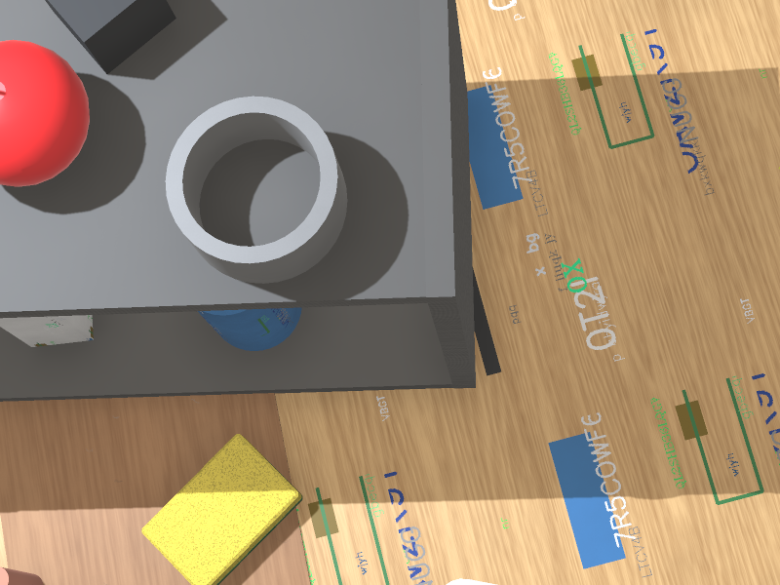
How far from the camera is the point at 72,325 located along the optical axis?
1222 mm

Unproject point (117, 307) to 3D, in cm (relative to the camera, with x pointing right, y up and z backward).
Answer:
(-15.5, -0.9, -97.7)

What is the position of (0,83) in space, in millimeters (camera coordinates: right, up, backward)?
(-211, 113, -932)

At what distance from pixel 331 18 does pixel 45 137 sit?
7.25 inches

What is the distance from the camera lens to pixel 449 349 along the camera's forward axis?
1.114m

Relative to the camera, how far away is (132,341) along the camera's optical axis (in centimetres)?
127.4

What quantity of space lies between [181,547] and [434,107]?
412mm

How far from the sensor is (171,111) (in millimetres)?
1000

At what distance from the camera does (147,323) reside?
127.6 centimetres

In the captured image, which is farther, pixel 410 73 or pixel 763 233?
pixel 763 233

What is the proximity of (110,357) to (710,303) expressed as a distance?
0.443 metres

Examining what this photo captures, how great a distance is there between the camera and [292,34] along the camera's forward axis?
100.4 cm

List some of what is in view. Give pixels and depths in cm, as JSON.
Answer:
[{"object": "sponge", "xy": [222, 513], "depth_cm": 122.8}]

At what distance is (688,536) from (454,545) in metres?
0.167

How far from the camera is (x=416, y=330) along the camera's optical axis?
1257mm

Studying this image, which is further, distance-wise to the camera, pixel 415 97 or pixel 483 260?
pixel 483 260

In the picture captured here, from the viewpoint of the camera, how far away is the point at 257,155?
3.247 feet

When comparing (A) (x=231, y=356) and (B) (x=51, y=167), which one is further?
(A) (x=231, y=356)
